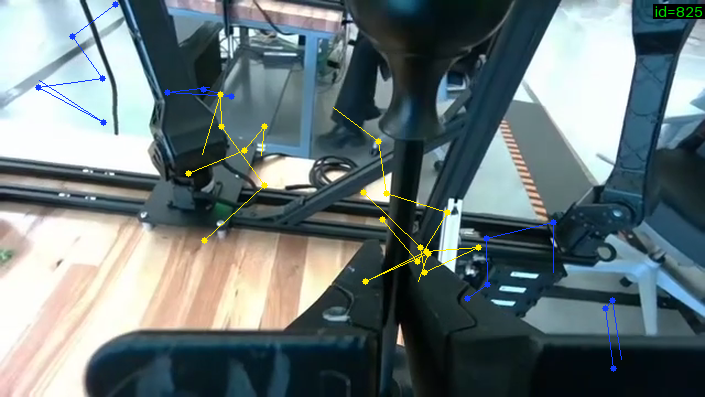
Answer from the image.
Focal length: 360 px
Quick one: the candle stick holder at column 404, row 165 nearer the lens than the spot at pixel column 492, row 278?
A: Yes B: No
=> A
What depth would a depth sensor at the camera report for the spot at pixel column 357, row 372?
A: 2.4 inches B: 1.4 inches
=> B
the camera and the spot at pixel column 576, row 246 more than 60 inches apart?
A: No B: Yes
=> A
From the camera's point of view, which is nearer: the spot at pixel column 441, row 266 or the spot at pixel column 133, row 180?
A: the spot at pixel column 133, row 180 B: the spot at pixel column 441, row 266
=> B
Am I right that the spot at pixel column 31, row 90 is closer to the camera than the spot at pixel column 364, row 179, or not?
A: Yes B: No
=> B
